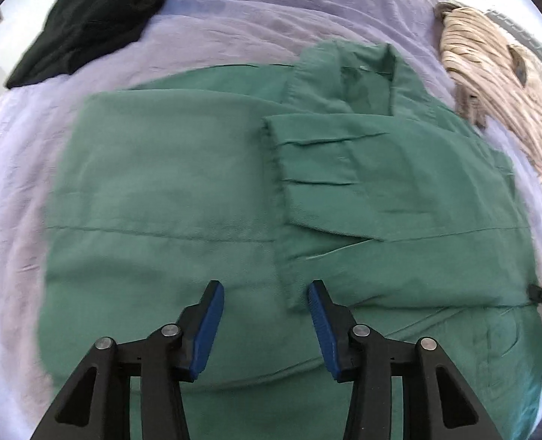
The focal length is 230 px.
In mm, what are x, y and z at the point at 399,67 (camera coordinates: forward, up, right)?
(182, 166, 141)

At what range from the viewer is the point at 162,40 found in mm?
212

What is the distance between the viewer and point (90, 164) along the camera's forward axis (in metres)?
0.113

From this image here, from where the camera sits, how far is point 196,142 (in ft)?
0.440

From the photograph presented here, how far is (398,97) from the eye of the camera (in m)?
0.177

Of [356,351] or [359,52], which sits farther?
[359,52]

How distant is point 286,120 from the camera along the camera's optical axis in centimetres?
13.2

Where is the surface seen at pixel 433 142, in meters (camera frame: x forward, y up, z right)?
(0.136, 0.059, 0.122)

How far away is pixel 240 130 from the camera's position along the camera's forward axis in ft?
0.456

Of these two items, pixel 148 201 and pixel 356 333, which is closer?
pixel 356 333

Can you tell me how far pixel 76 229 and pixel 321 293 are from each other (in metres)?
0.138

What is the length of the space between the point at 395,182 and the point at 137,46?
13.89 inches

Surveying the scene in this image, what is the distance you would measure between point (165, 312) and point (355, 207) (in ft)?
0.364

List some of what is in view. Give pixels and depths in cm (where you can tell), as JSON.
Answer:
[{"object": "large green shirt", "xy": [173, 180], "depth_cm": 12.1}, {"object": "black garment", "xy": [91, 23]}, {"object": "lavender blanket", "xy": [0, 180]}, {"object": "beige striped garment", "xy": [500, 93]}]

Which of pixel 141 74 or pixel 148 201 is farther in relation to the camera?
pixel 141 74

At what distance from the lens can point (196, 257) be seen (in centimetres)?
11.1

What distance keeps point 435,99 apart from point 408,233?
0.616 ft

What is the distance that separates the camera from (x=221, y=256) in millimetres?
113
